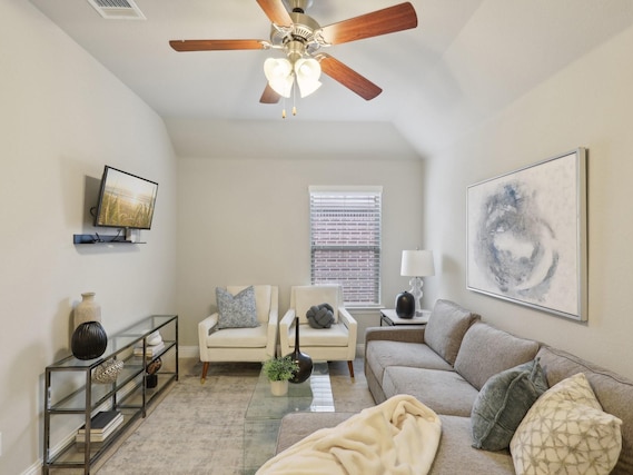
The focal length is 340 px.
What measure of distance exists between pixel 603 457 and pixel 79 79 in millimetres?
3644

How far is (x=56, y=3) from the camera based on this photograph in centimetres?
210

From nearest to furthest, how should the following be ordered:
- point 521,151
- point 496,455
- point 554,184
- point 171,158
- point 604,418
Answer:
point 604,418
point 496,455
point 554,184
point 521,151
point 171,158

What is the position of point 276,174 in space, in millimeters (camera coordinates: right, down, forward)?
(-529, -839, 4526)

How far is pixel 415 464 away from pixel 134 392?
274 cm

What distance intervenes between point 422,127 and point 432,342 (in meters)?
2.27

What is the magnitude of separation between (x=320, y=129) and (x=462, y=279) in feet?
7.67

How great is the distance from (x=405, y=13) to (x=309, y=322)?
3101mm

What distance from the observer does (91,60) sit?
2669 millimetres

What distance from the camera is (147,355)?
10.3 ft

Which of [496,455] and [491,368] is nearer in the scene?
[496,455]

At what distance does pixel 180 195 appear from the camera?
4482 mm

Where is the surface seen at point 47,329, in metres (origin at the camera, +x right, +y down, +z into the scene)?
(-1.74, 0.60, 2.22)

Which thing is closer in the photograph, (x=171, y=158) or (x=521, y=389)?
(x=521, y=389)

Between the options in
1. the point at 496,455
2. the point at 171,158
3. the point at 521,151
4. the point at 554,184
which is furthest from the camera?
the point at 171,158

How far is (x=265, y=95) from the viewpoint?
2432 mm

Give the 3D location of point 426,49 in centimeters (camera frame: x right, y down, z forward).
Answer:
(82, -140, 254)

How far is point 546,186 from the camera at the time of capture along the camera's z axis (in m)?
2.15

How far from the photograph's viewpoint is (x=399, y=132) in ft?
13.8

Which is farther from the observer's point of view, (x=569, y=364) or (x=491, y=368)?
(x=491, y=368)

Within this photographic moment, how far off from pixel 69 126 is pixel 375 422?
2737mm

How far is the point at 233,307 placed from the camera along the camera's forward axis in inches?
154

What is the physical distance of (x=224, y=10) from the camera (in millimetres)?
2134
